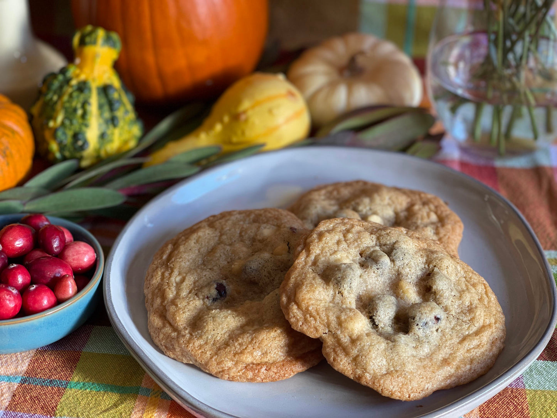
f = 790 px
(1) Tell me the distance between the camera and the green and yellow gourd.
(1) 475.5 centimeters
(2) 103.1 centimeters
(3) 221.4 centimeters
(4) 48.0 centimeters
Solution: 4
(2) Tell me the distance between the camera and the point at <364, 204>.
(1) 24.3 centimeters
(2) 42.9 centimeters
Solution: 2
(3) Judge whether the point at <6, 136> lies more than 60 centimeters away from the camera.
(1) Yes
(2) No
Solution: 2
